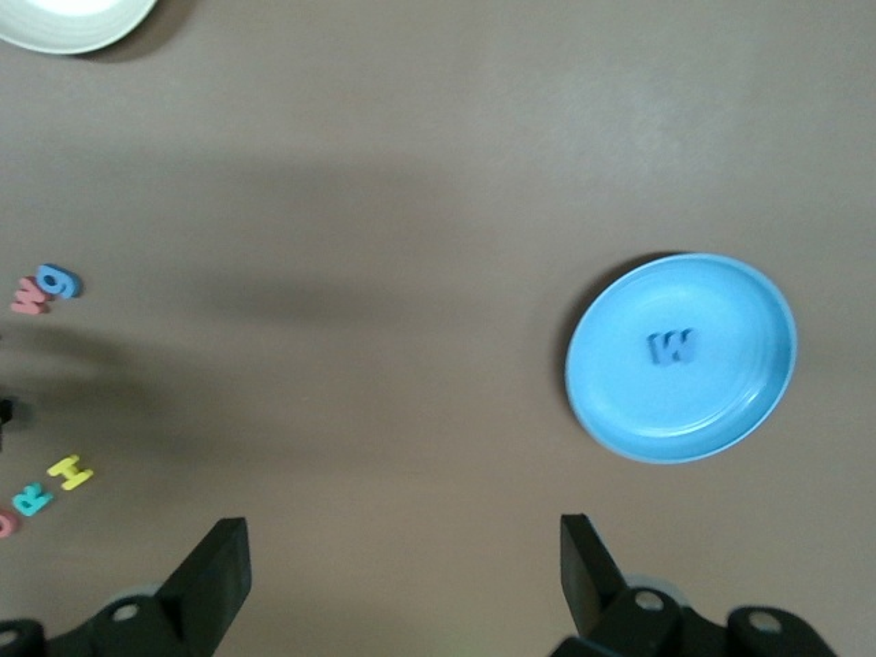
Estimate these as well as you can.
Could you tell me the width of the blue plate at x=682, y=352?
198 mm
